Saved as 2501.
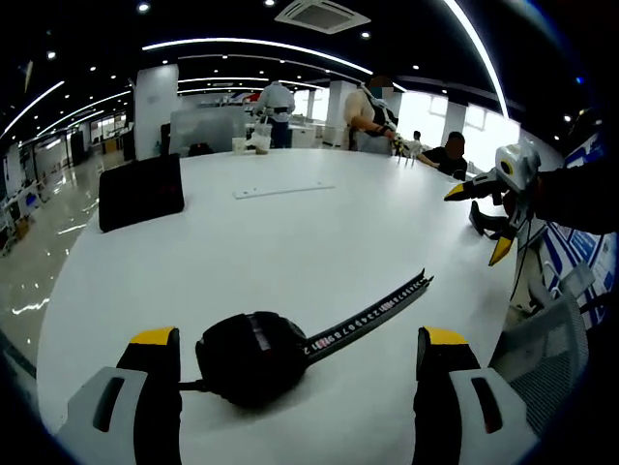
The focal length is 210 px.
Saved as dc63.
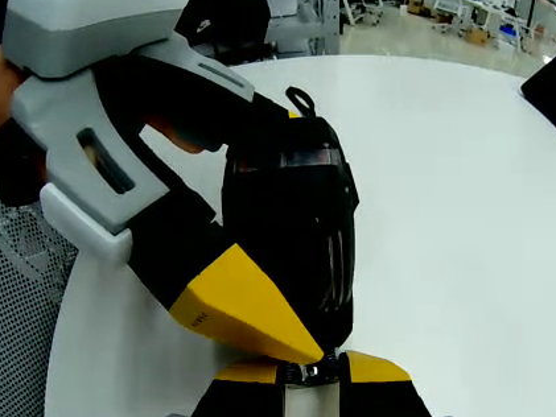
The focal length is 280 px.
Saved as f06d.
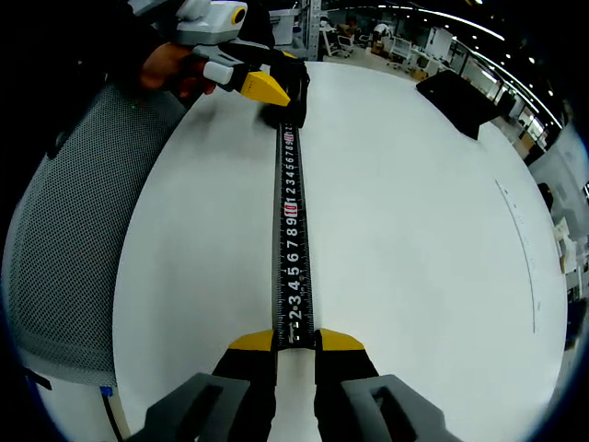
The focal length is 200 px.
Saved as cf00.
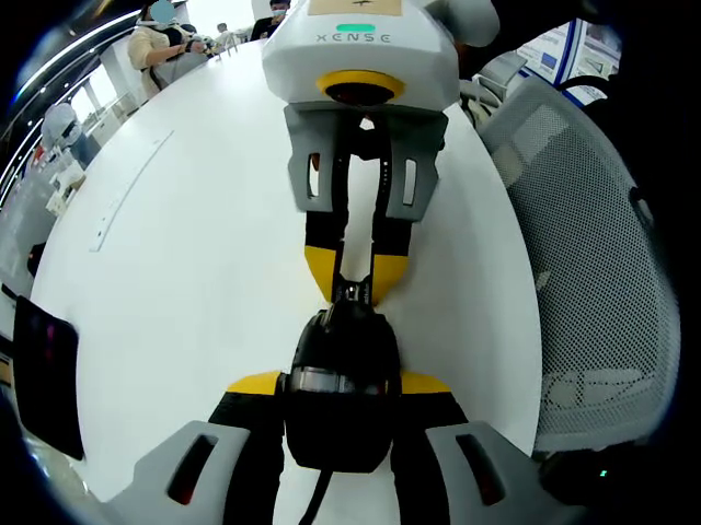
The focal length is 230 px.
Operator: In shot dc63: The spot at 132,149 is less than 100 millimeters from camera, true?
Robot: yes
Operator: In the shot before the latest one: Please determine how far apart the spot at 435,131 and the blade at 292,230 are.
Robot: 316 millimeters
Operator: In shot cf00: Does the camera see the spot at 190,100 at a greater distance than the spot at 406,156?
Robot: yes
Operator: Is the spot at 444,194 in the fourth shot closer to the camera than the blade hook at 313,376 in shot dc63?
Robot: no
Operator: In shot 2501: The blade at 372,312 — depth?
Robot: 230 millimeters
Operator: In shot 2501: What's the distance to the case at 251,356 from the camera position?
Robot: 106 millimeters
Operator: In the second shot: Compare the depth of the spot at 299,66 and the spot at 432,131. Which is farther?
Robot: the spot at 299,66
